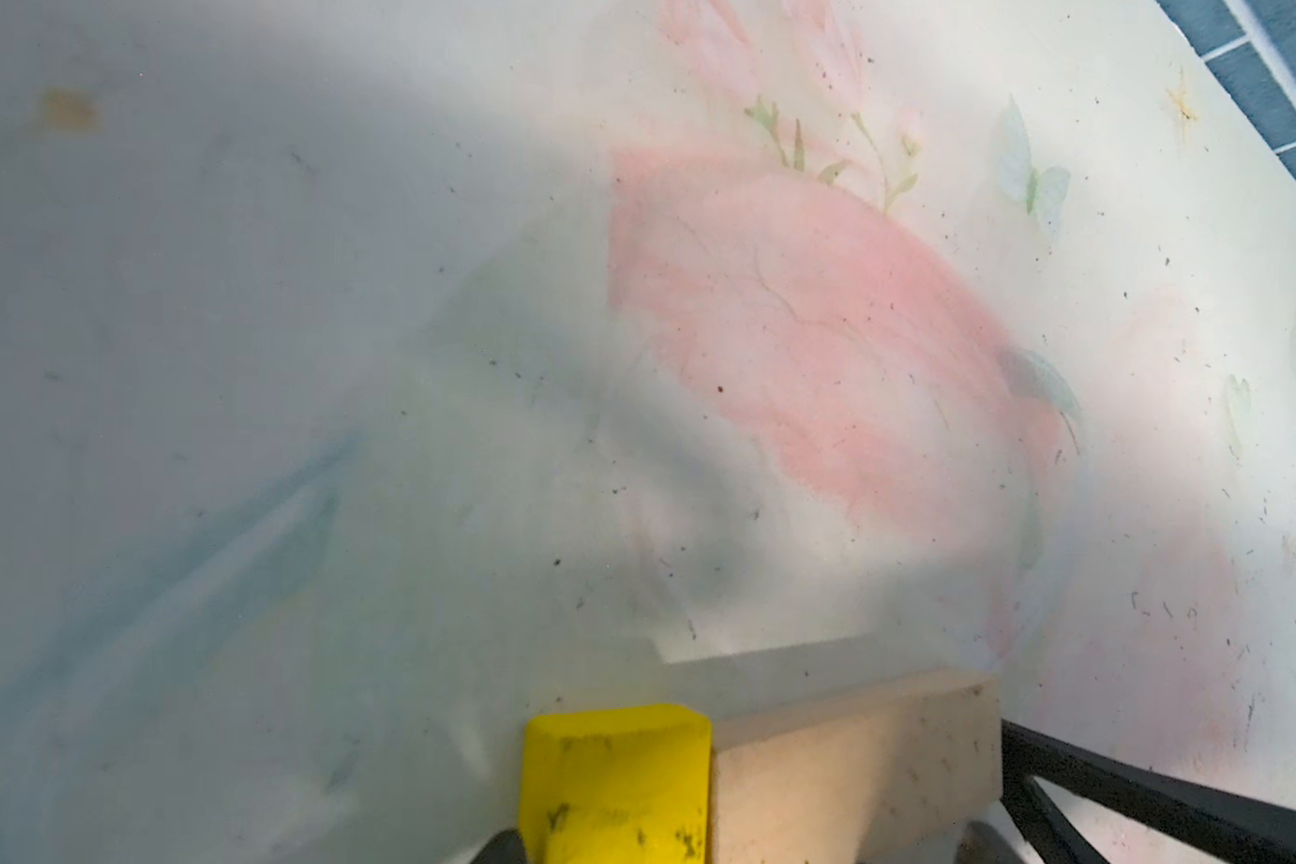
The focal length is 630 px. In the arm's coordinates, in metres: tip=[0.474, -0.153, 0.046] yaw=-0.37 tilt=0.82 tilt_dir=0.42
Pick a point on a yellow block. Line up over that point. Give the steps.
Yellow block: pixel (616, 767)
Going straight down, the gripper lands at: (685, 798)
Offset right in the image ~ -0.012 m
Offset up in the image ~ 0.007 m
Image right, in the arm's axes = (cos(yaw), sin(yaw)) = (cos(-0.37), sin(-0.37)) = (0.932, -0.362)
Image up, in the arm's axes = (-sin(yaw), cos(yaw)) = (0.362, 0.932)
Move = offset right * image right + offset up * image up = -0.012 * (0.932, -0.362) + 0.007 * (0.362, 0.932) = (-0.009, 0.011) m
Target = tip + move = (0.474, -0.153) + (-0.009, 0.011) = (0.465, -0.142) m
Length of the move = sqrt((-0.009)**2 + 0.011**2) = 0.014 m
Lined up to begin with (within 0.02 m)? 0.014 < 0.02, so yes
